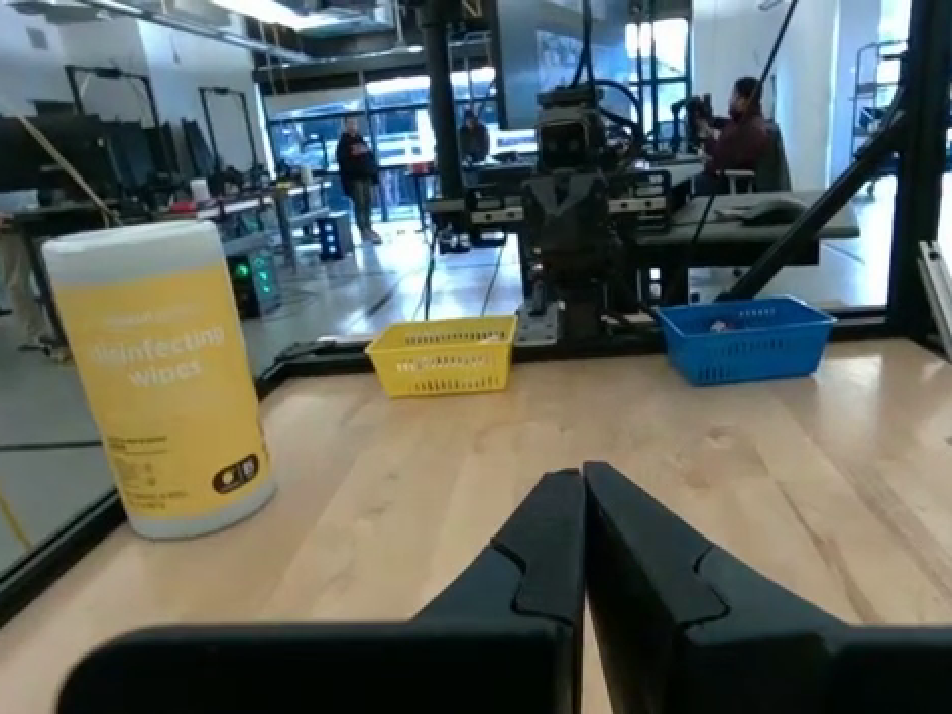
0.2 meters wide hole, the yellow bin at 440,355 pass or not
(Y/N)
Y
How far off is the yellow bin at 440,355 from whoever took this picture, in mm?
673 millimeters
